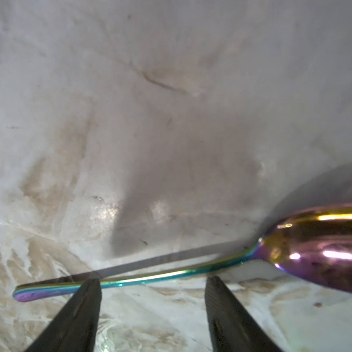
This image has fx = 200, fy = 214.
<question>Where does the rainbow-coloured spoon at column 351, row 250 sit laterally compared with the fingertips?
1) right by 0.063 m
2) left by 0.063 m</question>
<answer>1) right by 0.063 m</answer>
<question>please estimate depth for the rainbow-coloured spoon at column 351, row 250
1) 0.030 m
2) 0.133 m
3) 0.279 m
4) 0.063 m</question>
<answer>4) 0.063 m</answer>
